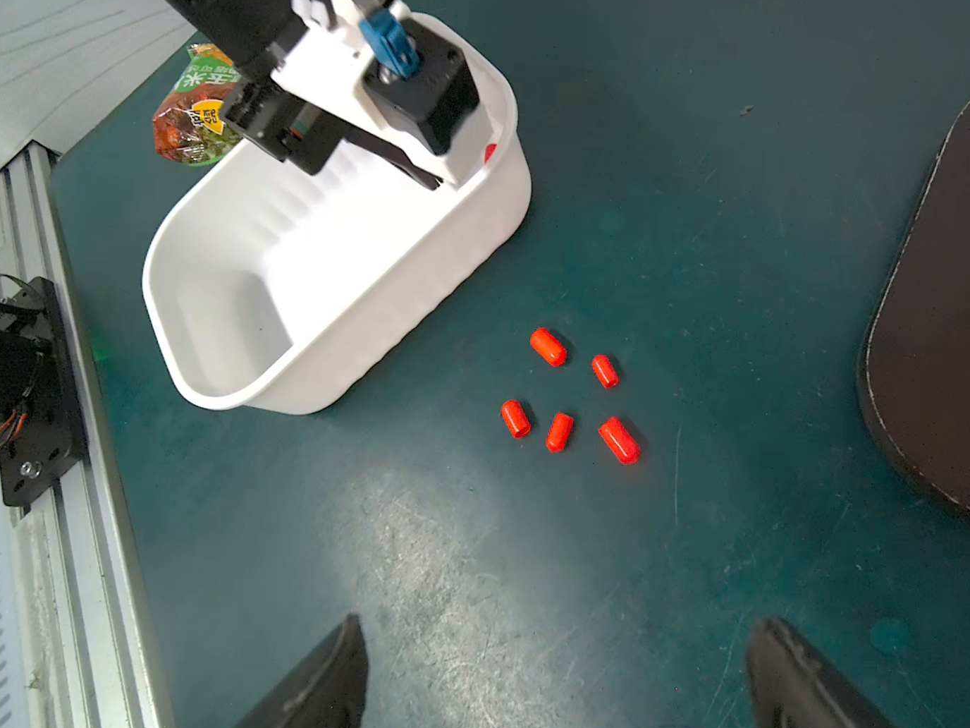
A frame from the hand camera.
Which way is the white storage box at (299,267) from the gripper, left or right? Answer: Left.
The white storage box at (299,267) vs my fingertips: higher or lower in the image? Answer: Higher.
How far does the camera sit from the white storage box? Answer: Roughly 14.6 inches.
